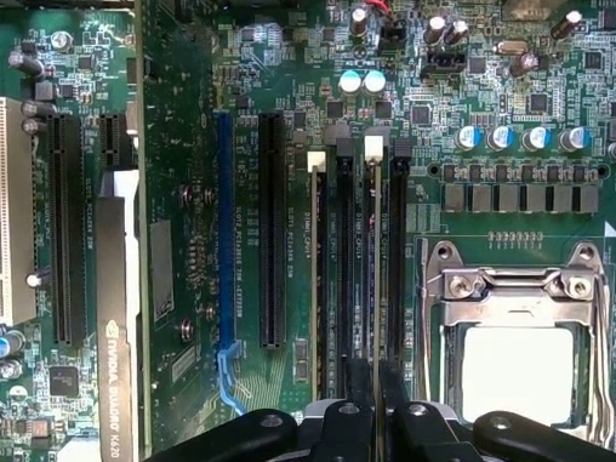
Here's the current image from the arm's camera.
- Estimate the distance from the camera to the CPU socket at [518, 331]. Answer in meters.
- about 0.180 m
- Estimate the real-world distance between the motherboard at [530, 89] and the CPU socket at [518, 331]. Answer in meters.
- about 0.094 m
- What's the distance to the motherboard at [530, 89] from the camera position in meters?
- about 0.180 m
- Compared with the point at [395, 137], is the point at [11, 328] closer to the camera? Answer yes or no.
- no
